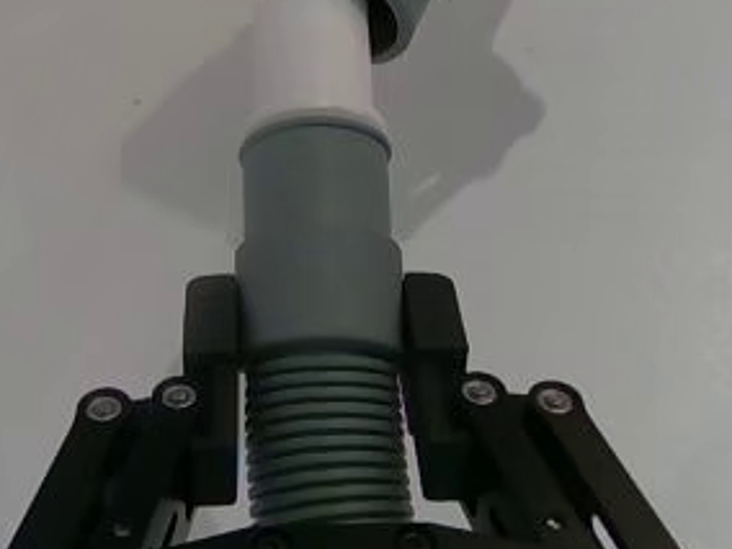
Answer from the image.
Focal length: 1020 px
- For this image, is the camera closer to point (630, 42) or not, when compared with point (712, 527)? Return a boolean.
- false
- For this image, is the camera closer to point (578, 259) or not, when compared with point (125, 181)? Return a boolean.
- true
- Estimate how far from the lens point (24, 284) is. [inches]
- Depth: 12.7 inches.
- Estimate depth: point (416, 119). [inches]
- 12.6 inches from the camera.
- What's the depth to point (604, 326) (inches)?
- Roughly 11.2 inches.
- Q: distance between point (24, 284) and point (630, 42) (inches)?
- ~8.1 inches
